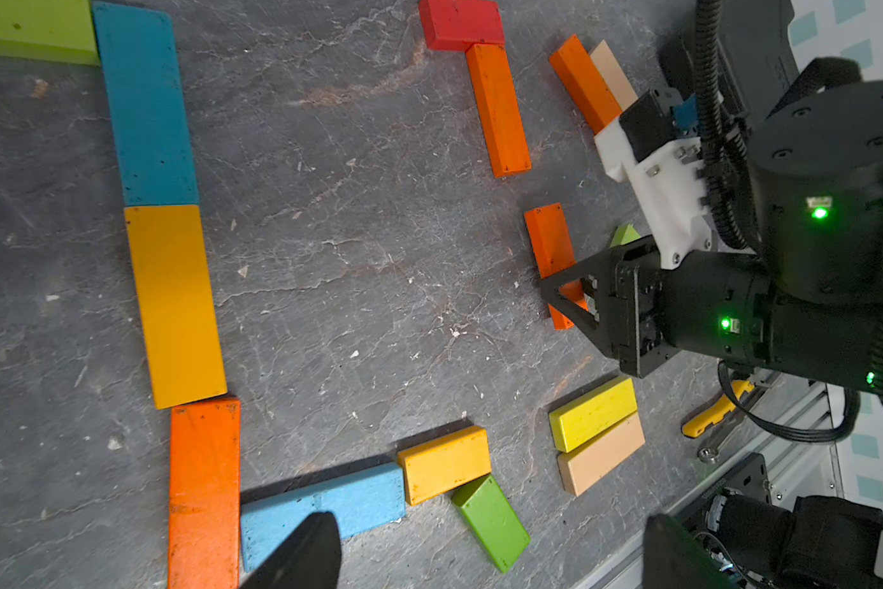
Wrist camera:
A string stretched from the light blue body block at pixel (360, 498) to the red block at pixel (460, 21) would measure 12 inches.
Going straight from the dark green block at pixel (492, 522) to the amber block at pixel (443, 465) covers 2 inches.
